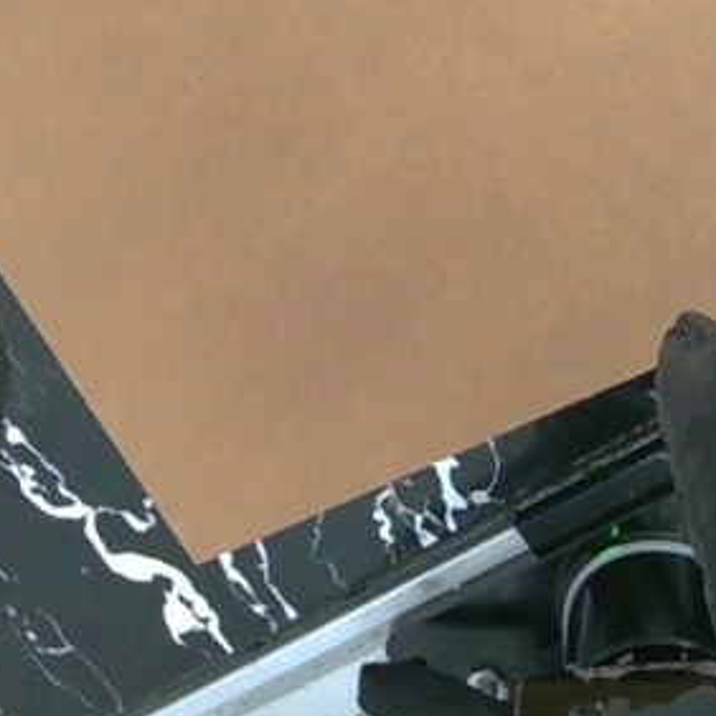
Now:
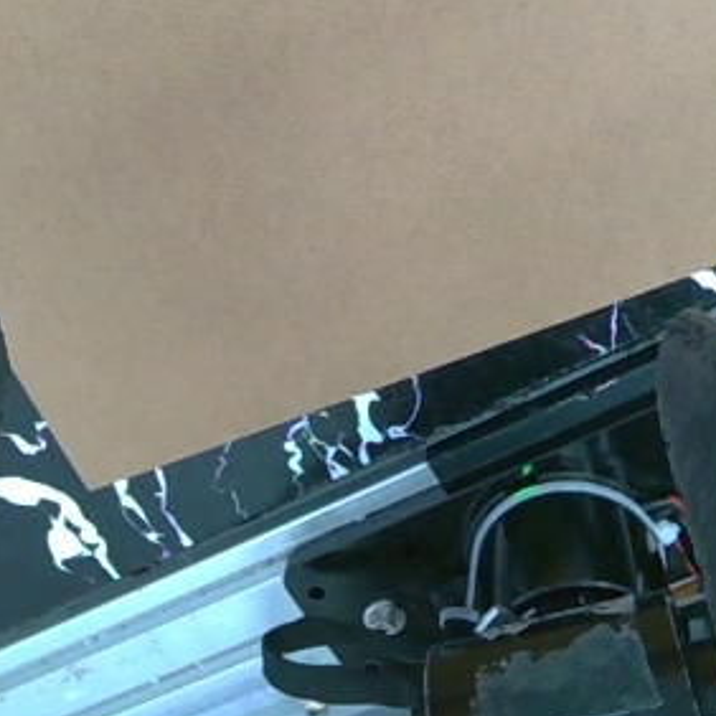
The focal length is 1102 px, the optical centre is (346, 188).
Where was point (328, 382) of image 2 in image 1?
[407, 448]
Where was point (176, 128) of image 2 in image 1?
[243, 215]
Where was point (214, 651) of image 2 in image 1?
out of view
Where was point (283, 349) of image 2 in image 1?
[361, 419]
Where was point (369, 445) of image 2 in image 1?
[454, 511]
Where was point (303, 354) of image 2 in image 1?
[380, 423]
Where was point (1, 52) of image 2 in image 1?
[85, 158]
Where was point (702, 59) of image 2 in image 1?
out of view
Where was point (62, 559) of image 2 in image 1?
[178, 634]
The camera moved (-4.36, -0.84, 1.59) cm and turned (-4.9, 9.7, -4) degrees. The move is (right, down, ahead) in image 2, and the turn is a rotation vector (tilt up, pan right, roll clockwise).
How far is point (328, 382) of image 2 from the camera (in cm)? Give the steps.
In image 1: (407, 448)
Lens distortion: small
Without the rotation = (407, 448) rotated by (4.9, -9.7, 4) degrees = (205, 348)
Shift in x = 205 - 328 = -123 px
Pixels from centre = 205 - 346 = -141 px
Depth = (focal length × move right - pixels from centre × move ahead) / shift = (1102 × (-4.36) - (-141) × 1.59) / (-123) = (-4804.72 - (-224.19)) / (-123) = -4580.53 / (-123) = 37.2 cm
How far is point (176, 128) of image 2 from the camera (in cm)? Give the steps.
In image 1: (243, 215)
Lens distortion: small
Without the rotation = (243, 215) rotated by (4.9, -9.7, 4) degrees = (51, 106)
Shift in x = 51 - 176 = -125 px
Pixels from centre = 51 - 346 = -295 px
Depth = (focal length × move right - pixels from centre × move ahead) / shift = (1102 × (-4.36) - (-295) × 1.59) / (-125) = (-4804.72 - (-469.05)) / (-125) = -4335.67 / (-125) = 34.7 cm
